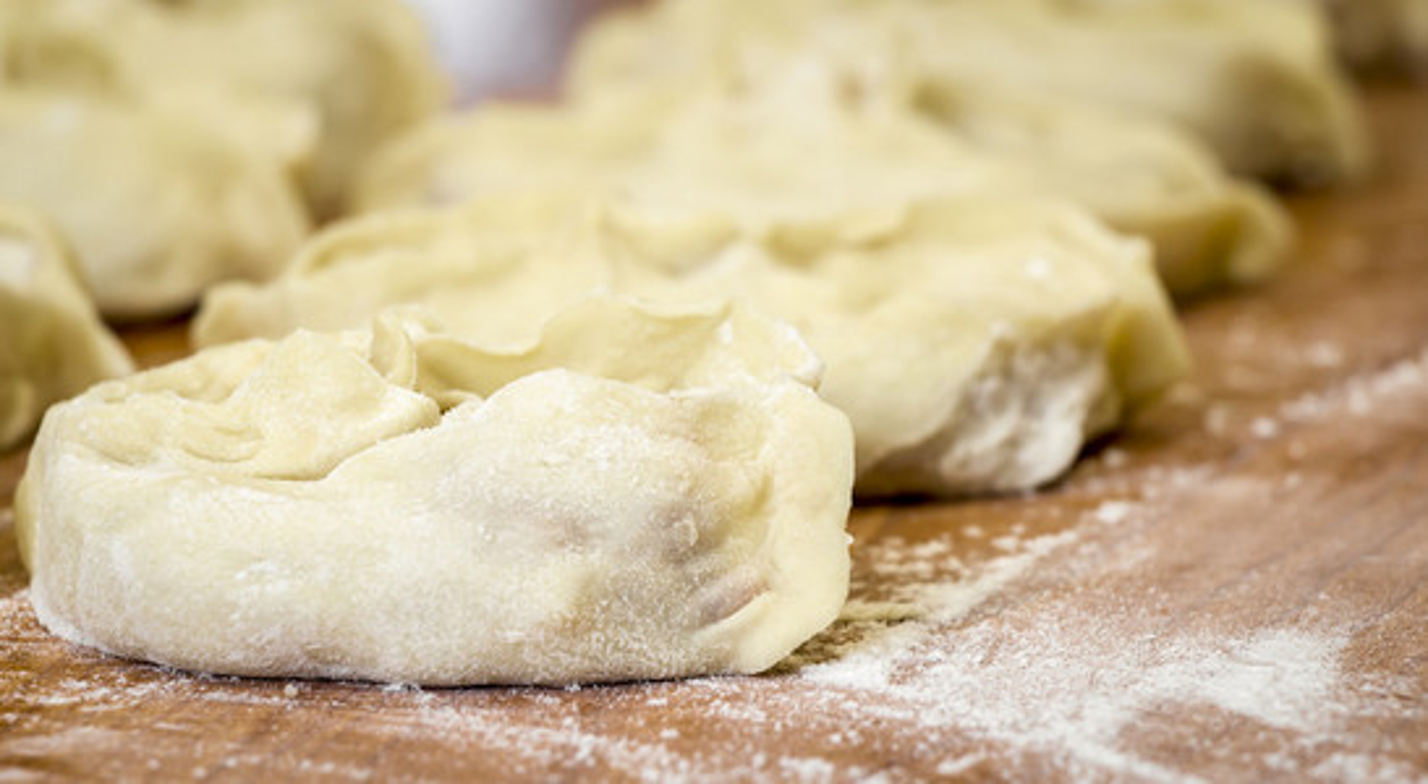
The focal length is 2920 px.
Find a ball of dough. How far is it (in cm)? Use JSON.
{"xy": [448, 505], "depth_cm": 22.9}
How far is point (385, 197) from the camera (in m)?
0.376
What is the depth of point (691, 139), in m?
0.366
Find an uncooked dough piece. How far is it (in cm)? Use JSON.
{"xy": [861, 288], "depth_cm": 28.9}
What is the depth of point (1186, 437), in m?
0.305
